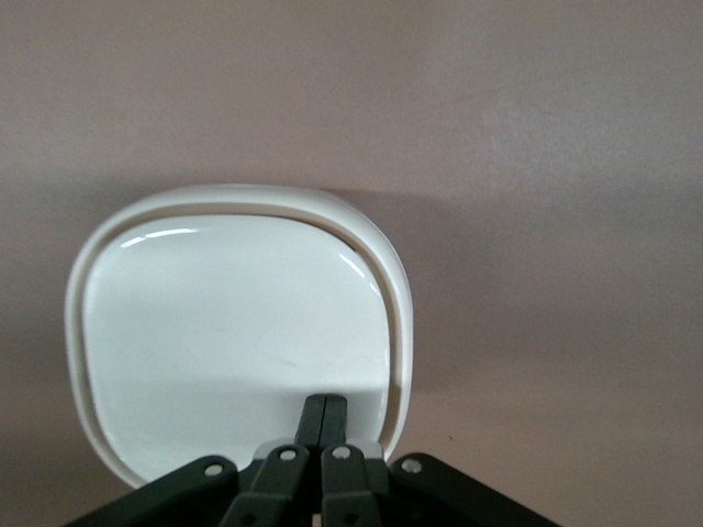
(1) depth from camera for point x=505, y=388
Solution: 30.8 centimeters
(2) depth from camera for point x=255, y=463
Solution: 10.9 centimeters
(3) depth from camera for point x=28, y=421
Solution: 31.4 centimeters
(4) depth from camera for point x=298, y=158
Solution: 27.4 centimeters
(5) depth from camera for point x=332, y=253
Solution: 14.5 centimeters
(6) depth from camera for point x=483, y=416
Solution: 31.3 centimeters
